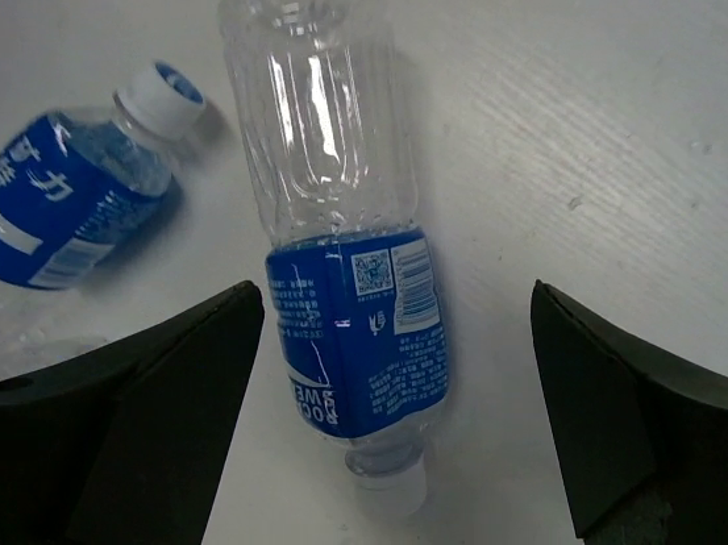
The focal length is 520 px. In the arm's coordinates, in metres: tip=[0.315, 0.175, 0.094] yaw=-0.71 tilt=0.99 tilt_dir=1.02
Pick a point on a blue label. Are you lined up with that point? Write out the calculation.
Blue label: at (362, 335)
Where the gripper would land, going straight down: (425, 291)
Gap right in the picture ≈ -0.018 m
Gap up in the picture ≈ -0.014 m
Picture right, in the arm's axes = (cos(yaw), sin(yaw)) = (cos(-0.71), sin(-0.71)) = (0.758, -0.652)
Picture up, in the arm's axes = (-sin(yaw), cos(yaw)) = (0.652, 0.758)
Move = gap right * picture right + gap up * picture up = -0.018 * (0.758, -0.652) + (-0.014) * (0.652, 0.758) = (-0.023, 0.001) m
Target = tip + move = (0.315, 0.175) + (-0.023, 0.001) = (0.292, 0.176) m
Distance to move = sqrt((-0.023)^2 + 0.001^2) = 0.023 m
Lined up (within 0.02 m)? 0.023 >= 0.02, so no
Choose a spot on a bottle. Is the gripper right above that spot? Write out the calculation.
Bottle: at (307, 37)
Where the gripper would land, going straight down: (425, 291)
Gap right in the picture ≈ -0.068 m
Gap up in the picture ≈ 0.120 m
Picture right, in the arm's axes = (cos(yaw), sin(yaw)) = (cos(-0.71), sin(-0.71)) = (0.758, -0.652)
Picture up, in the arm's axes = (-sin(yaw), cos(yaw)) = (0.652, 0.758)
Move = gap right * picture right + gap up * picture up = -0.068 * (0.758, -0.652) + 0.120 * (0.652, 0.758) = (0.027, 0.135) m
Target = tip + move = (0.315, 0.175) + (0.027, 0.135) = (0.342, 0.310) m
Distance to move = sqrt(0.027^2 + 0.135^2) = 0.138 m
Lined up (within 0.02 m)? 0.138 >= 0.02, so no
